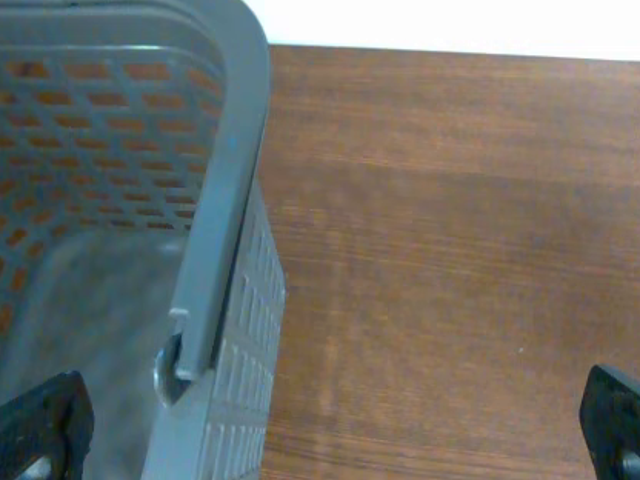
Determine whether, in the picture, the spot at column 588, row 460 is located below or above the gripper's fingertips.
below
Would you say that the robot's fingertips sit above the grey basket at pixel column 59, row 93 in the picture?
no
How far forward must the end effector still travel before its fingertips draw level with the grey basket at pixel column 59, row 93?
10.3 inches
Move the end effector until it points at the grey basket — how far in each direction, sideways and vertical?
7.3 inches left; 0.1 inches up
